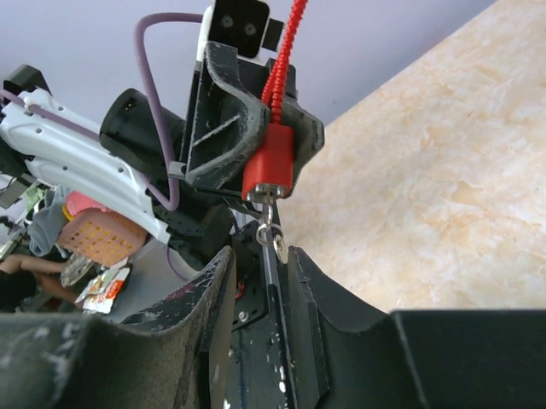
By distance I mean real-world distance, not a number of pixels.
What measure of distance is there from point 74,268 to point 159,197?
63.73 inches

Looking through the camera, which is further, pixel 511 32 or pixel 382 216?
pixel 511 32

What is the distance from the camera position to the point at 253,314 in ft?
1.509

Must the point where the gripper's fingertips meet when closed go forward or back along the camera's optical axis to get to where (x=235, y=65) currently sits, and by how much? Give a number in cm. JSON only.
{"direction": "forward", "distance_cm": 6.8}

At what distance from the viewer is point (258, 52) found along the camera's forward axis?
0.871 feet

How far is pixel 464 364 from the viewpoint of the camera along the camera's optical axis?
31mm

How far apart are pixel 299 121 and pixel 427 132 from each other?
37.7 centimetres

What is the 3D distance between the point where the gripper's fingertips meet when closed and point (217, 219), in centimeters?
30.4

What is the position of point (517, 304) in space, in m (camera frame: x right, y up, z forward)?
(0.208, -0.083, 0.281)

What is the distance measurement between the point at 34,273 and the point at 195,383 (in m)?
3.385

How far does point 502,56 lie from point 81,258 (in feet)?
6.096

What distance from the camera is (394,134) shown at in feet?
1.701

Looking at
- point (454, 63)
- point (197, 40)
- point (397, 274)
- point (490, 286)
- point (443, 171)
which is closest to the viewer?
point (490, 286)

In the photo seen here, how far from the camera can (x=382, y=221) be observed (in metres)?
0.429

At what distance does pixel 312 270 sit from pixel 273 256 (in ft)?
1.395

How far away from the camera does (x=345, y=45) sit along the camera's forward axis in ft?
2.093

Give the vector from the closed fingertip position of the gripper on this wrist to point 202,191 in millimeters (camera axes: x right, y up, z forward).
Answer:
(-40, 30, 59)

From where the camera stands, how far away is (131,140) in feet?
0.937

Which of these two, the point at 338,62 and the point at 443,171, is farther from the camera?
the point at 338,62

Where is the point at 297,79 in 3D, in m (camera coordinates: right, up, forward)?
(0.049, 0.258, 0.672)

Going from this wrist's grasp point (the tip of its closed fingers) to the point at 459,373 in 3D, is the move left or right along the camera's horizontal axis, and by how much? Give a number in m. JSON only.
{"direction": "right", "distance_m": 0.021}

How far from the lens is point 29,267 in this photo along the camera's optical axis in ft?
8.721

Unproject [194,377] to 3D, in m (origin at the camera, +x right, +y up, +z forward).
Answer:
(-0.015, -0.033, 0.064)

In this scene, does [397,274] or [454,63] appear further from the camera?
[454,63]

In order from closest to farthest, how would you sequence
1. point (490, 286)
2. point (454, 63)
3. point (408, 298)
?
point (490, 286), point (408, 298), point (454, 63)

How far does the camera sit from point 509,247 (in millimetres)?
312

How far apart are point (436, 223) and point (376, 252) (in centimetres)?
7.5
